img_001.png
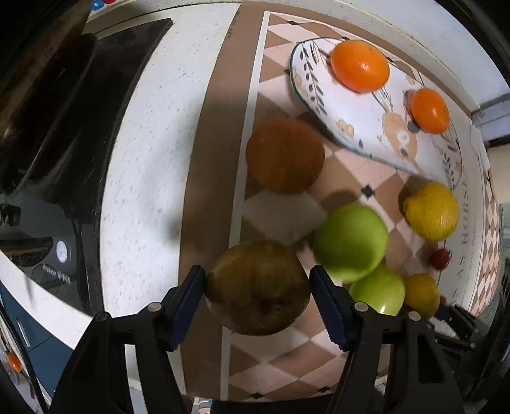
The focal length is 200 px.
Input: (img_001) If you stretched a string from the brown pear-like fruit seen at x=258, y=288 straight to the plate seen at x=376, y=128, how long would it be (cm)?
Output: about 19.3cm
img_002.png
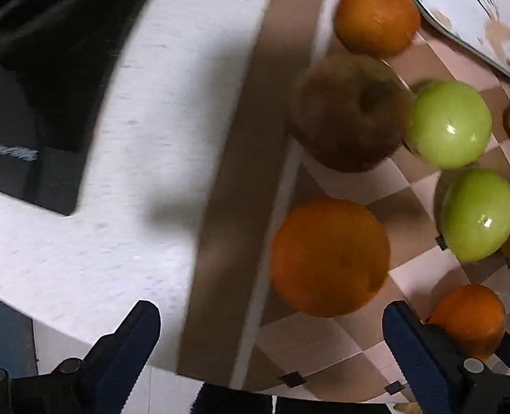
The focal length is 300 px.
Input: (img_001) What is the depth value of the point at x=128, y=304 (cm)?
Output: about 14.6cm
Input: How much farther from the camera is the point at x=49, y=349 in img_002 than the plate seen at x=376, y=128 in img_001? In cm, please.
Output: 90.9cm
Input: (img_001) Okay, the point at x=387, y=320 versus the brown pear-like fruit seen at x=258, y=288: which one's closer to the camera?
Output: the point at x=387, y=320
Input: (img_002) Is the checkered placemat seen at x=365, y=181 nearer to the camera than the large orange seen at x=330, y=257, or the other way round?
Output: the large orange
